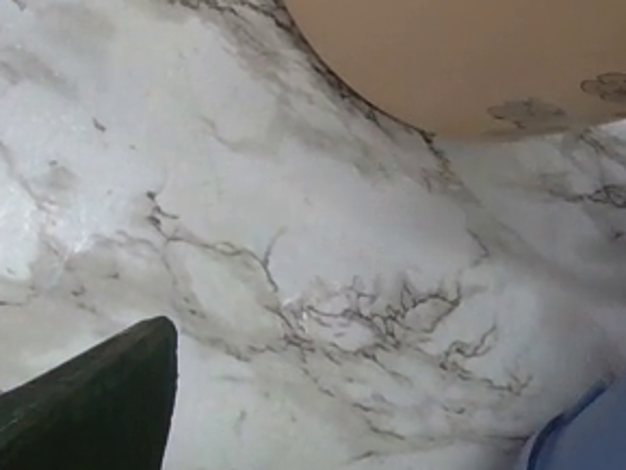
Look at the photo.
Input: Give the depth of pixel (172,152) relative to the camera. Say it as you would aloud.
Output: fourteen inches
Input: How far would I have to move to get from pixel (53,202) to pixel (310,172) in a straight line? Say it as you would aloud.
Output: four inches
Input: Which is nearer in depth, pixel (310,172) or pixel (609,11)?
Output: pixel (609,11)
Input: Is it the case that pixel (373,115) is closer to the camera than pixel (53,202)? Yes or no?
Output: no
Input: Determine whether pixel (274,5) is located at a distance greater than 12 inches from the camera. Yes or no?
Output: yes
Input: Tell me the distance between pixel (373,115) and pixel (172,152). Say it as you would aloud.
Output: four inches
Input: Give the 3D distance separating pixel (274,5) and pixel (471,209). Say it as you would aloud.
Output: five inches
